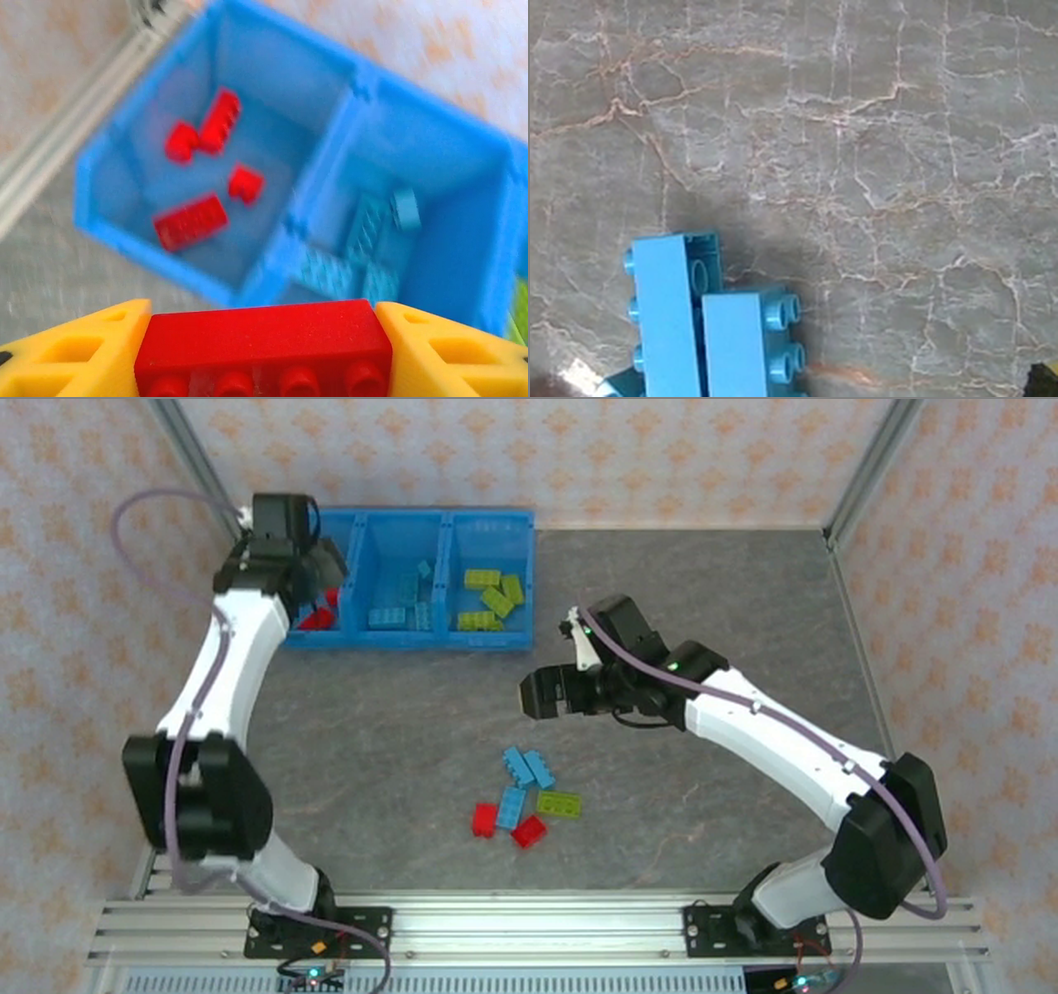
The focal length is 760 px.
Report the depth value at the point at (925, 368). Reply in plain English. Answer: Roughly 0.258 metres.
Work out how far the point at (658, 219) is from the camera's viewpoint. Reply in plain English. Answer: Close to 0.282 metres.
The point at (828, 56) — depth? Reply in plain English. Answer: It's about 0.266 metres away.
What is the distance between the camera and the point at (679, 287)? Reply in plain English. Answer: 0.246 metres from the camera.
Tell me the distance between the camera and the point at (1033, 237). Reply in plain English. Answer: I'd estimate 0.249 metres.
